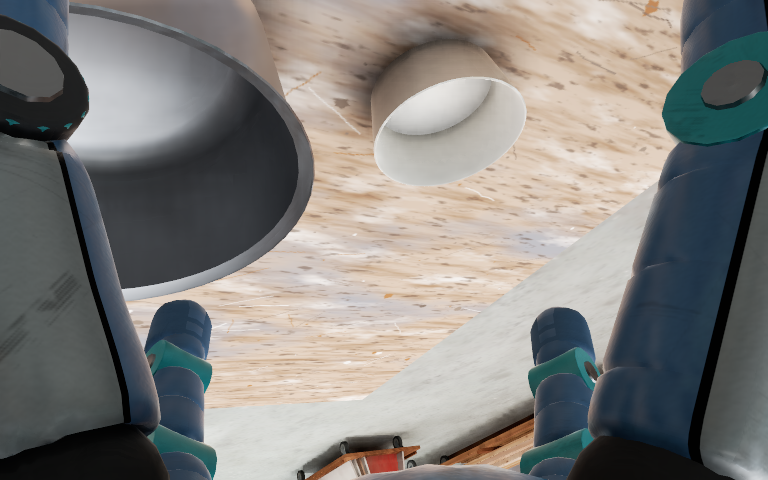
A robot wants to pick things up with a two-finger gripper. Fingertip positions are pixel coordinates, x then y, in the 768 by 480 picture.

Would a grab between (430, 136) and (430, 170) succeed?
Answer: Yes

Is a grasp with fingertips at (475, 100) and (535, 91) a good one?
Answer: Yes

